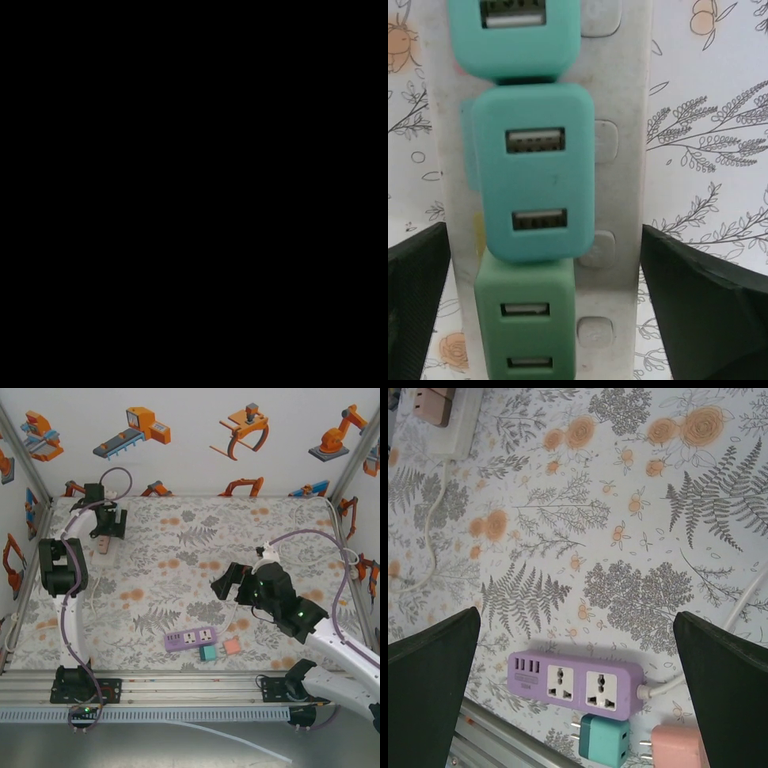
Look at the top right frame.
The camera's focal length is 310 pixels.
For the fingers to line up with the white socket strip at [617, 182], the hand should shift 1 inch right.
